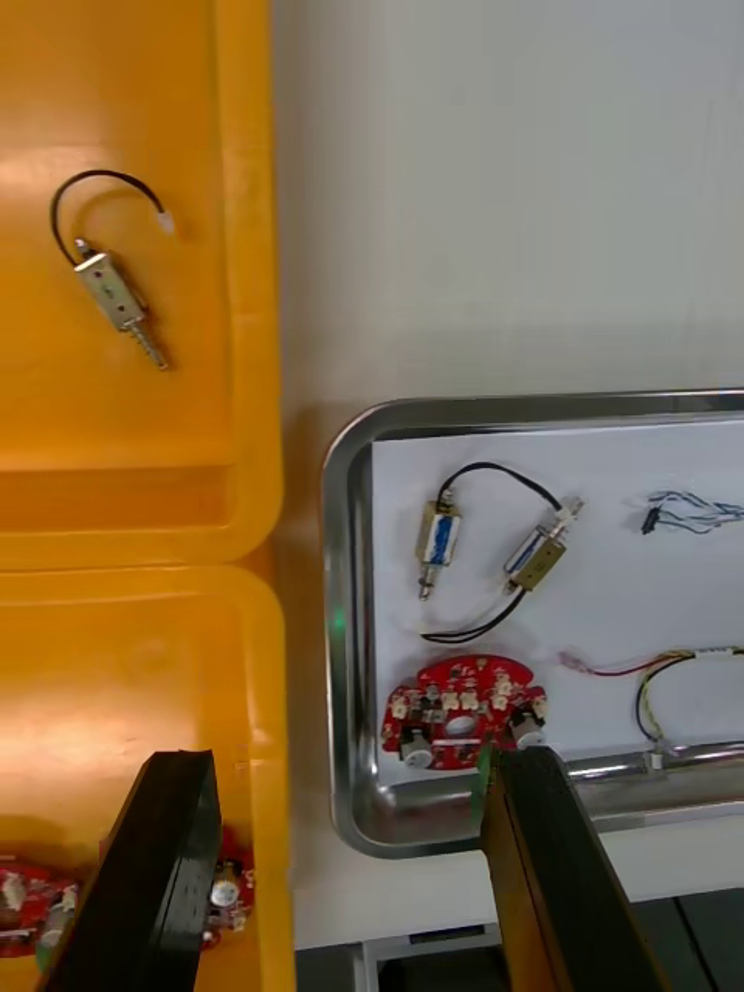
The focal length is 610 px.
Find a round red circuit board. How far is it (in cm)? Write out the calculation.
Position in the image: (448, 715)
Edges: (383, 749), (532, 677)
Size in the image = sqrt((532 - 383)^2 + (749 - 677)^2) = 165 px
True size ≈ 9.3 cm
Depth = focal length * true size / size in the image = 610 * 9.3 / 165 = 34.4 cm
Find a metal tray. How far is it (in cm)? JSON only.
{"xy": [368, 814], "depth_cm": 33.8}
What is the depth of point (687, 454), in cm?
31.9
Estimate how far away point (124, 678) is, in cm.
31.2
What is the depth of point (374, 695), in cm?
33.6
